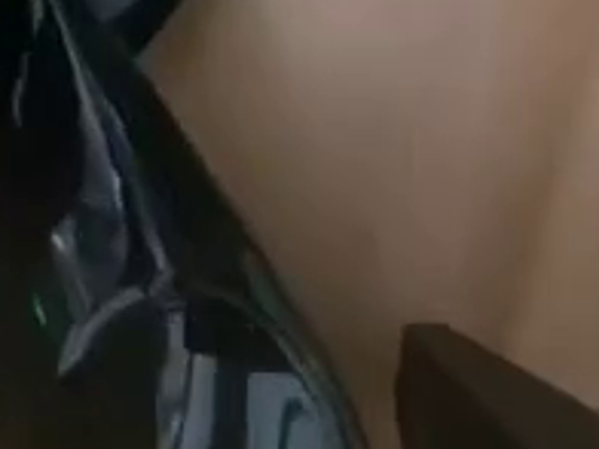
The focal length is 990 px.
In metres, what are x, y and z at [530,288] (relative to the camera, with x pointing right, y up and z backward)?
(0.022, -0.006, -0.100)

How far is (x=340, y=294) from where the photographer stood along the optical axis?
0.105 m

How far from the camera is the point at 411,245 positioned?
10.2 cm

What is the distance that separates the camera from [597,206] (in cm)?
9.7

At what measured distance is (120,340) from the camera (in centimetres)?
9.0

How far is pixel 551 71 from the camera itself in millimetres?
95

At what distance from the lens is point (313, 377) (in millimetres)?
92

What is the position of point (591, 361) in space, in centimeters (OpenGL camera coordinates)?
(2.8, -1.3, -10.1)

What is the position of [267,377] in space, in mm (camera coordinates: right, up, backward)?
(-3, -14, -92)

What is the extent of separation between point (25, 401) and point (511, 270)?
49 mm

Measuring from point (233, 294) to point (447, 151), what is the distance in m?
0.026

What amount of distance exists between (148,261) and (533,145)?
0.038 metres

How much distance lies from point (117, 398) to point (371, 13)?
44 mm

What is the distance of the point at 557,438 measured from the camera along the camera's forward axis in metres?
0.080

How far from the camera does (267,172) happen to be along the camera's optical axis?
10.4 centimetres

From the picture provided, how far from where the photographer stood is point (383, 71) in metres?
0.098

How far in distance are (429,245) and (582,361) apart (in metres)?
0.019
